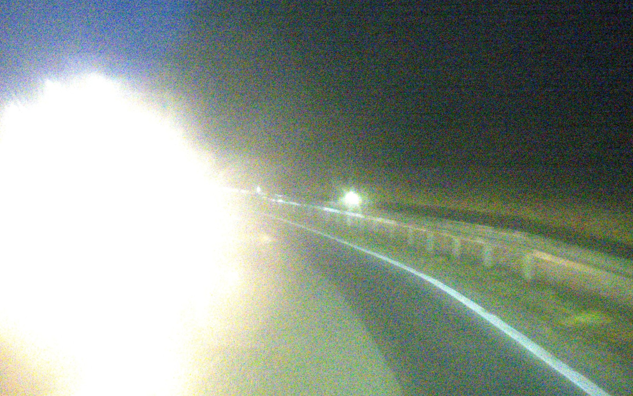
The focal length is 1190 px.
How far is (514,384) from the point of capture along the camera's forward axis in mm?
8934

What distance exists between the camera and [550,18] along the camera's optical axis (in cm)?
2739

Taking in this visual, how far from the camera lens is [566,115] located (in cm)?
2659

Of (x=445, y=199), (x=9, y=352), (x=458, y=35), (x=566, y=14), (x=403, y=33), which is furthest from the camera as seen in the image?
(x=403, y=33)

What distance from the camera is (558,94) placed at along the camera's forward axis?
26554 millimetres

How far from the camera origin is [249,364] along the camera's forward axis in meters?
10.2

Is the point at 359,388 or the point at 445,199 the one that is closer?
the point at 359,388

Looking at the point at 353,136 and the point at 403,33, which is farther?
the point at 353,136

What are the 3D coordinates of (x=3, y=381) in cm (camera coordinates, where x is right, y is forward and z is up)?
(-248, 941, -145)

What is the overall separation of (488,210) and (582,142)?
2475mm

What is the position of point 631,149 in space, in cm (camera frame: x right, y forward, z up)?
(592, 2230, 91)

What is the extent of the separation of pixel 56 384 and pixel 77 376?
0.33 m

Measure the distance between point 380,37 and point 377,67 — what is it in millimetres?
7279

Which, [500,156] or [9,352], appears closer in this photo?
[9,352]

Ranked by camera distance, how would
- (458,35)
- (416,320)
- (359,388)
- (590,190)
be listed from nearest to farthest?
(359,388), (416,320), (590,190), (458,35)

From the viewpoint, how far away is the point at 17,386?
922 centimetres

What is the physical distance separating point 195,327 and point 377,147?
37.4 metres

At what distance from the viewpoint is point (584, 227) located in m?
20.6

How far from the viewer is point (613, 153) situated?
23123mm

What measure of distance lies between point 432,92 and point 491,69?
34.8ft

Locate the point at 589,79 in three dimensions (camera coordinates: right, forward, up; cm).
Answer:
(660, 2868, 284)

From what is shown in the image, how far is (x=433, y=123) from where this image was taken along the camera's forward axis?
38.9 m

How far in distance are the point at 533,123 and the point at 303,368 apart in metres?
19.2
